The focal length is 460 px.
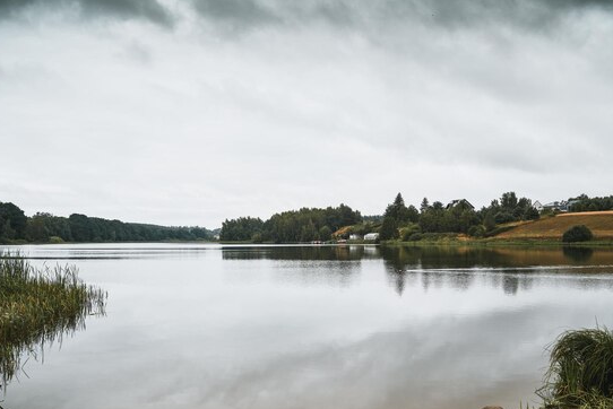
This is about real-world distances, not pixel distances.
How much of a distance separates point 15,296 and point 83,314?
3.39 metres

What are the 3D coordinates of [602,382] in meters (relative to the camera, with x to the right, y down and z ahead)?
(6.05, 3.65, 9.08)

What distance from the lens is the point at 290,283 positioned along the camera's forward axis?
37.2m

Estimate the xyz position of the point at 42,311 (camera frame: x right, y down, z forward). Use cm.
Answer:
(-1118, 456, 1988)

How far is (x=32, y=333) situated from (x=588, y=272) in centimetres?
3962

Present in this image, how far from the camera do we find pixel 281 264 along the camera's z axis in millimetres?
58295

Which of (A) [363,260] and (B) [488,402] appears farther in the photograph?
(A) [363,260]

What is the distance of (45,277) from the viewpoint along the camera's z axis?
28.4m

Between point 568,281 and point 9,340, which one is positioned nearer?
point 9,340

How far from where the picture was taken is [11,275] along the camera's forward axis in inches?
907

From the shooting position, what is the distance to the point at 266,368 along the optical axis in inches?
531

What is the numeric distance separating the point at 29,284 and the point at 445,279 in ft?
92.0

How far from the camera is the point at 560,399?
29.7 feet

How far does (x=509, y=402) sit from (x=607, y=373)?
210 cm

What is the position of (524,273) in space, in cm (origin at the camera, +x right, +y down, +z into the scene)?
(1872, 600, 3862)

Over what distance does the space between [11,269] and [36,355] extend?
1039cm

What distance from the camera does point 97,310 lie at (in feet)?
82.0

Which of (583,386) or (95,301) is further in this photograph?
(95,301)

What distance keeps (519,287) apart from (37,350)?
90.1ft

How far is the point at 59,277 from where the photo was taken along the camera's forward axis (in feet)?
84.3

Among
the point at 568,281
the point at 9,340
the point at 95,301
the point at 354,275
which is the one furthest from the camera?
the point at 354,275

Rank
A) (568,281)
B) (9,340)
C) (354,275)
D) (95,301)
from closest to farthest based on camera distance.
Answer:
(9,340) < (95,301) < (568,281) < (354,275)

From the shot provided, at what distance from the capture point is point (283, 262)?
63071 mm
